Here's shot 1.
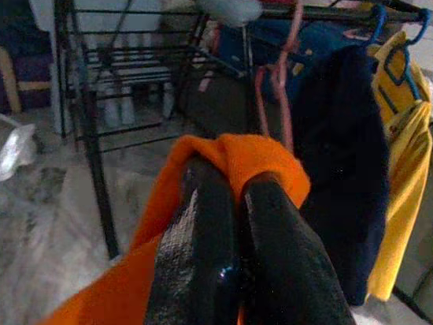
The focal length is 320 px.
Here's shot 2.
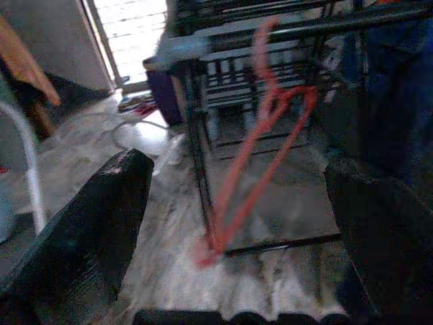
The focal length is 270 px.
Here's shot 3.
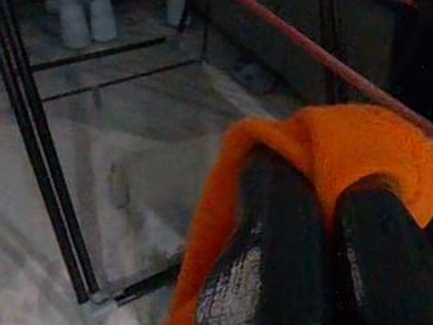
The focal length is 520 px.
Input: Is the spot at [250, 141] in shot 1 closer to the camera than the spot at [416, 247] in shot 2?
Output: nope
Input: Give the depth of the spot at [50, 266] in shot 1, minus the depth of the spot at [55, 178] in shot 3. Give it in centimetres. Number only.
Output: 16.0
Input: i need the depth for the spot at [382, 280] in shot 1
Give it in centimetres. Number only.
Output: 69.2
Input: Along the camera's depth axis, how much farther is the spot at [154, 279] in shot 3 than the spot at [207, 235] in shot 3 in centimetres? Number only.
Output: 79.2
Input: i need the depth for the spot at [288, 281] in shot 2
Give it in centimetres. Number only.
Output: 88.3
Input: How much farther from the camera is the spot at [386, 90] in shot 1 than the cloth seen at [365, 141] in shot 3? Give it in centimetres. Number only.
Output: 54.7
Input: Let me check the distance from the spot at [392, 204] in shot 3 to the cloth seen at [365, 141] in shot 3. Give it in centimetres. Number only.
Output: 1.6
